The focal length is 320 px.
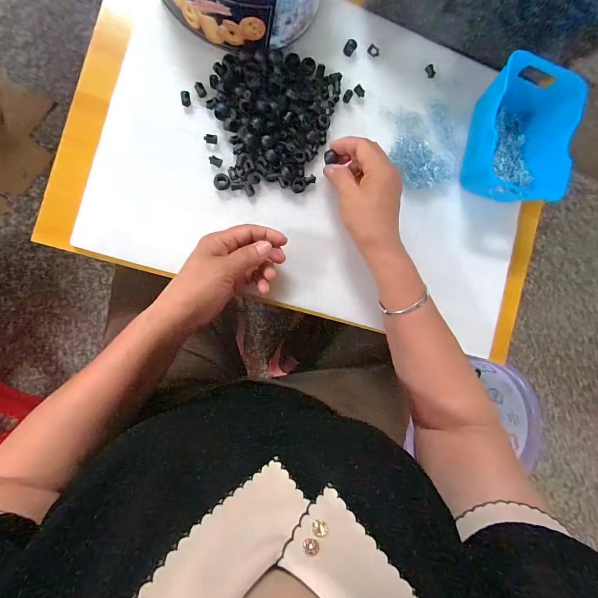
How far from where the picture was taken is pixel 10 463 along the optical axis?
0.28m

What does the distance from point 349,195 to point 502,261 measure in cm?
24.4

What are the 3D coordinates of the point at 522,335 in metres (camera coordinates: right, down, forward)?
(0.709, 0.113, 1.040)

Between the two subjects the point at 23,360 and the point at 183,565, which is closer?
the point at 183,565

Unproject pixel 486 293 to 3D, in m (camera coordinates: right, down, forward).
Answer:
(0.250, -0.008, 0.436)

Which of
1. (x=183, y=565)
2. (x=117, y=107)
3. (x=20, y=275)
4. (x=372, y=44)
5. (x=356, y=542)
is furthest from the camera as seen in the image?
(x=20, y=275)

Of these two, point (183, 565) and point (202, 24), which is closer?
point (183, 565)

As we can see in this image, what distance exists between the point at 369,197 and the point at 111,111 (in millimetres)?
287

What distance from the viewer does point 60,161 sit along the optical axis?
335 millimetres

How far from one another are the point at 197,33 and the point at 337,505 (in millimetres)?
469

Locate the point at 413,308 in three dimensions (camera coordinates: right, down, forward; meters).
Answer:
(0.120, 0.009, 0.340)

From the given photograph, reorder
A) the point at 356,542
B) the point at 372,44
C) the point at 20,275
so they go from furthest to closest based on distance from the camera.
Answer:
the point at 20,275, the point at 372,44, the point at 356,542

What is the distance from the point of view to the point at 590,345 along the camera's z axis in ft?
3.46

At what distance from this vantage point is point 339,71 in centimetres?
38.4

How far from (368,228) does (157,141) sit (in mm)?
249

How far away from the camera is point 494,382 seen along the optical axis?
733 mm

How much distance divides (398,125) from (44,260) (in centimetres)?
86.6

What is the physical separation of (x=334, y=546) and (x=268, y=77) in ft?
1.37

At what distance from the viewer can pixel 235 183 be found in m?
0.36

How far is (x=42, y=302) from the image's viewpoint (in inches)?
31.23

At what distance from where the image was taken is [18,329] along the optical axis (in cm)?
78.1

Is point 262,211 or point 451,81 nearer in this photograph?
point 262,211

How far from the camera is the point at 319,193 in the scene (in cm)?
38.6
